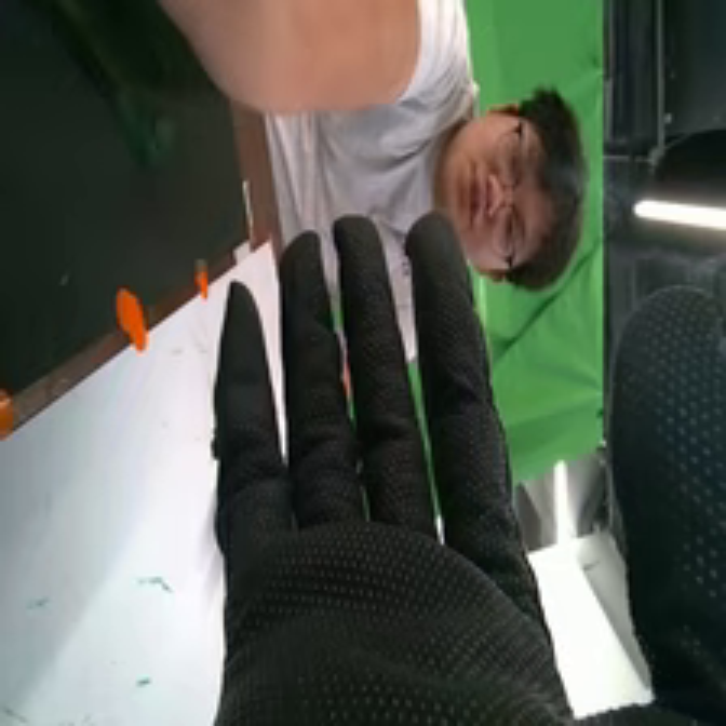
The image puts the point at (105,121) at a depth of 18 centimetres.
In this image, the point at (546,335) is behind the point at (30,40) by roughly 113 centimetres.
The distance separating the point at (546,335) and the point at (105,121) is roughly 134 centimetres.
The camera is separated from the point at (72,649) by 14 centimetres.
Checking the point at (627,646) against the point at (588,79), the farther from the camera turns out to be the point at (627,646).
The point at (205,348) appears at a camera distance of 26 centimetres.
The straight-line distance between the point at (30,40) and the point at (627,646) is 275 centimetres.
